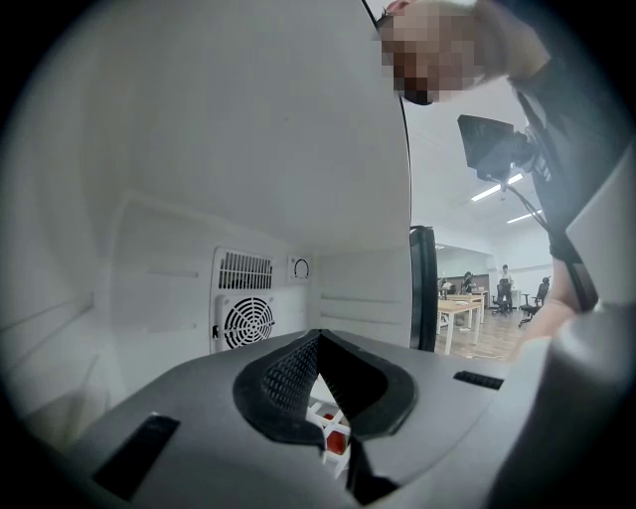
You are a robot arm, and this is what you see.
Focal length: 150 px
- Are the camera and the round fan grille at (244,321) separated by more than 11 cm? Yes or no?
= Yes
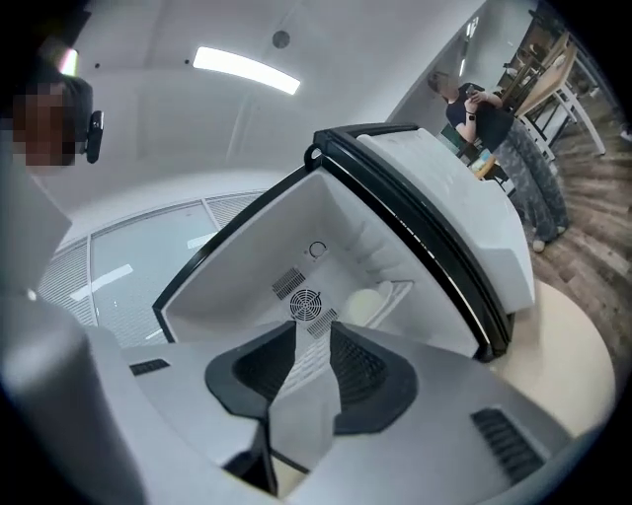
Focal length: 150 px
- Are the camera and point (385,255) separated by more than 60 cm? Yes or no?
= No
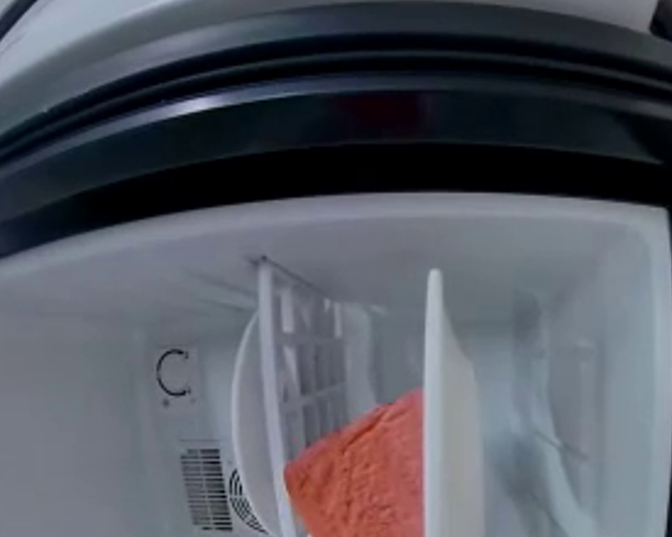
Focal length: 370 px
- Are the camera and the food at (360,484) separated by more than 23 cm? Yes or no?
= No
